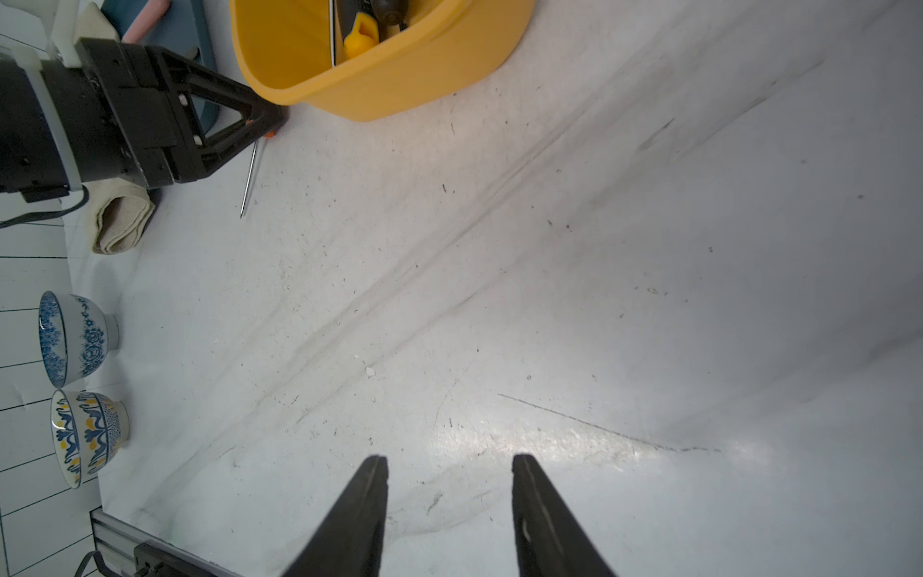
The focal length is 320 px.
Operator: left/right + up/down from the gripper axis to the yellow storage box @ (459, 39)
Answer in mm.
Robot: right: 4 millimeters, up: 114 millimeters
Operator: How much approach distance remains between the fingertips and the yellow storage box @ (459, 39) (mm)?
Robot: 100 millimeters
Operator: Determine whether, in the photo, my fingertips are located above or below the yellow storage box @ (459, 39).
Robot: below
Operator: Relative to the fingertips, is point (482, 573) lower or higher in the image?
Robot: lower
